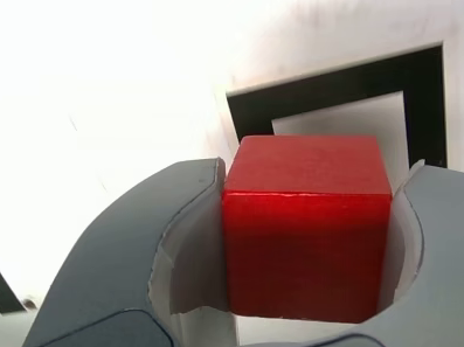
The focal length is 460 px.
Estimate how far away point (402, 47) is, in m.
0.198
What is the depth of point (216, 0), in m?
0.195
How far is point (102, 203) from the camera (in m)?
0.254
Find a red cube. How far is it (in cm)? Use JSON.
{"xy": [305, 200], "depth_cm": 10.6}
